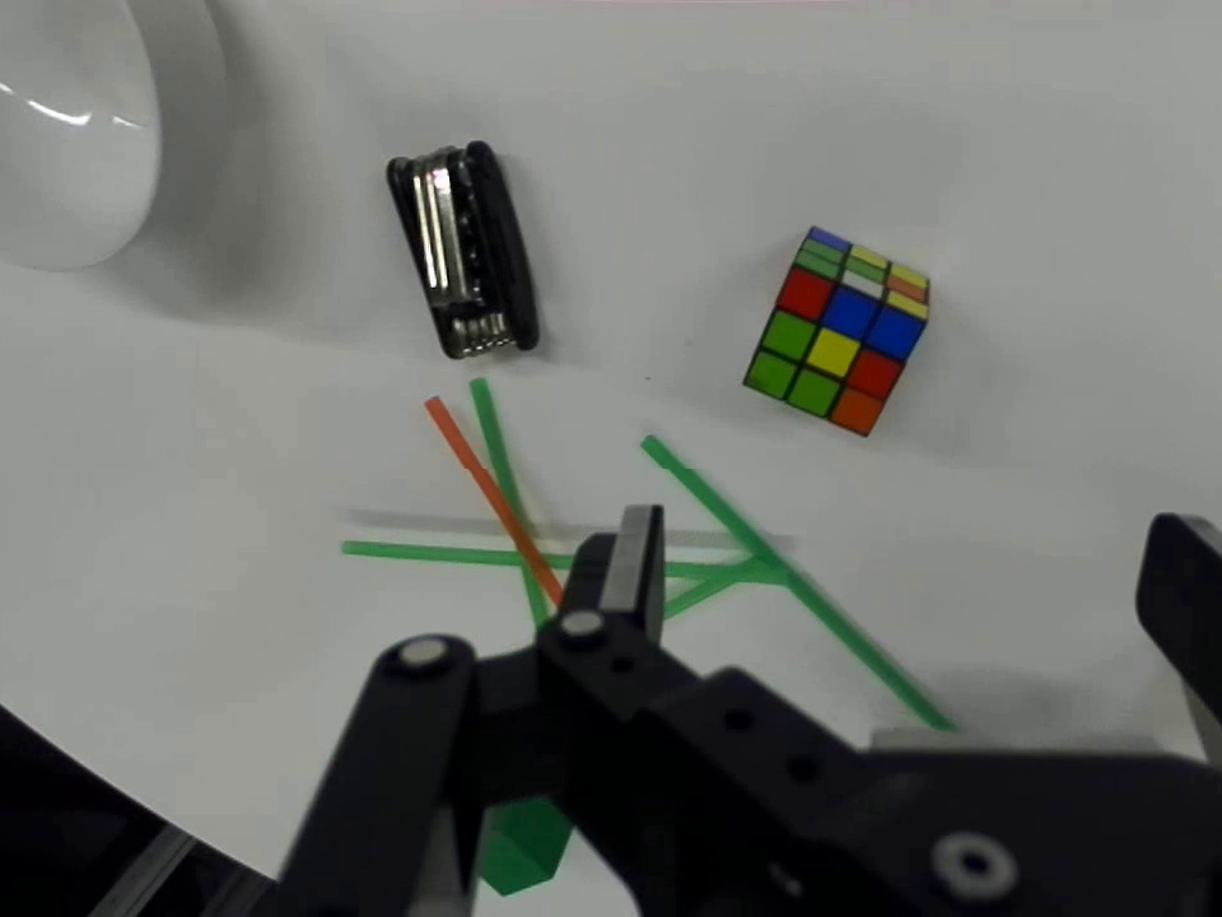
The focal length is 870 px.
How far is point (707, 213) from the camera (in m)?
0.36
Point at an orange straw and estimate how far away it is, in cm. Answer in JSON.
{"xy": [490, 489], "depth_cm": 43.9}
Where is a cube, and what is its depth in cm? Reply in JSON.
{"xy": [835, 336], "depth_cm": 32.3}
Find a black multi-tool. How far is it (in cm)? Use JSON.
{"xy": [465, 248], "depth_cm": 36.6}
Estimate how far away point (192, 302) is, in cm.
44.2
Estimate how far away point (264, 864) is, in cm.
68.3
